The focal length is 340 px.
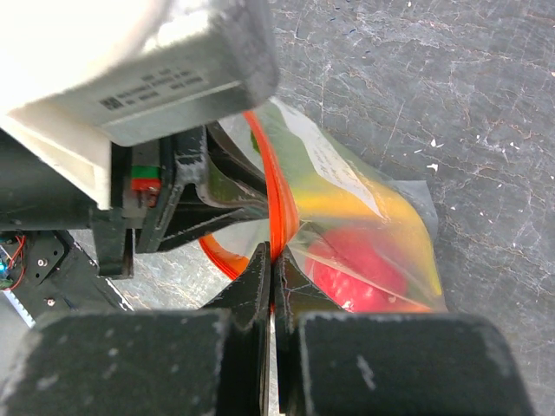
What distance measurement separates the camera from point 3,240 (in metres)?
0.441

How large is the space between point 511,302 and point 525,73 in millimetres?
227

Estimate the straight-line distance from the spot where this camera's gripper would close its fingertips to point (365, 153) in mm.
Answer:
247

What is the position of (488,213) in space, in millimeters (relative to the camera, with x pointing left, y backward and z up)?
(-208, -330, -4)

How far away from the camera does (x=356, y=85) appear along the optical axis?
37.3 centimetres

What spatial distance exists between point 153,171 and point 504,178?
34.7 cm

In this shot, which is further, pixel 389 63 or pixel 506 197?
pixel 389 63

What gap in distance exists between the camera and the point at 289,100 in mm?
389

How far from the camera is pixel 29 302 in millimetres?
445

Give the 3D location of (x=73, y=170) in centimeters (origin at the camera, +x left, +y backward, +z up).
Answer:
(4.9, -8.0, 0.9)

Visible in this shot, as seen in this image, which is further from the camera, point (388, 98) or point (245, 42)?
point (388, 98)

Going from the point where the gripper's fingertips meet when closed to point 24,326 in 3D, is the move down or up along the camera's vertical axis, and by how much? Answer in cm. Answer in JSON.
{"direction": "down", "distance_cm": 14.0}

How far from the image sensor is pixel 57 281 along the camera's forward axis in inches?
17.30

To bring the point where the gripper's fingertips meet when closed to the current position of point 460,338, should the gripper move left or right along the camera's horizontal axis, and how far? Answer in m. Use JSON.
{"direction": "right", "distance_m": 0.020}

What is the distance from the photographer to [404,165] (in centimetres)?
35.3

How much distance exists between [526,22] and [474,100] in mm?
92

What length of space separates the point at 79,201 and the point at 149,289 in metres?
0.322

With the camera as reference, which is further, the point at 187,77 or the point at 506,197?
the point at 506,197

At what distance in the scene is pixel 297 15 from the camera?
1.304 ft

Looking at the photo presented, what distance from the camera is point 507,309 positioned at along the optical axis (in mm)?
319

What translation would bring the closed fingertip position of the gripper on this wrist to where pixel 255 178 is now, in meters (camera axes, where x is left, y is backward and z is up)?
(0.010, -0.039, 0.034)

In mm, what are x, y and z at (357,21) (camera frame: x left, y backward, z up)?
(-91, -379, 212)

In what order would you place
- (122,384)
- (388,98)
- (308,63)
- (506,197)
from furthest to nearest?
(308,63) > (388,98) > (506,197) > (122,384)

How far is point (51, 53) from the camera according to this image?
57 millimetres

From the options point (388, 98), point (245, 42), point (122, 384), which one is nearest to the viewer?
point (122, 384)

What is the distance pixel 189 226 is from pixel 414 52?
32.0cm

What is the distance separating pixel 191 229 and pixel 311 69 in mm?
280
